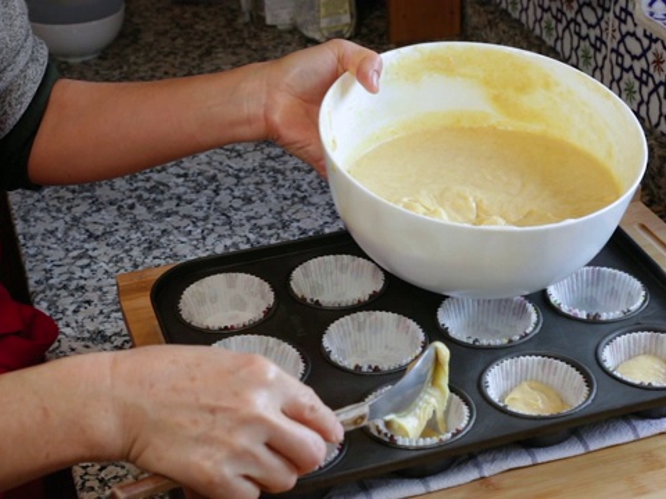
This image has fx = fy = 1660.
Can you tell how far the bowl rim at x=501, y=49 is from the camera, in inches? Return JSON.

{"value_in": 46.1}

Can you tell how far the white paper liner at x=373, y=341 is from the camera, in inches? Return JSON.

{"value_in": 44.7}

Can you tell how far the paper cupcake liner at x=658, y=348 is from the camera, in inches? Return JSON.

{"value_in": 43.5}

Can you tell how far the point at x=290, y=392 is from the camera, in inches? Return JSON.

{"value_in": 38.0}

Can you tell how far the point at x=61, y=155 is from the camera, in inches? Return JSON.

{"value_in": 49.3}

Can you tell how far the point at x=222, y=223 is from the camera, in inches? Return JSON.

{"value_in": 55.4}

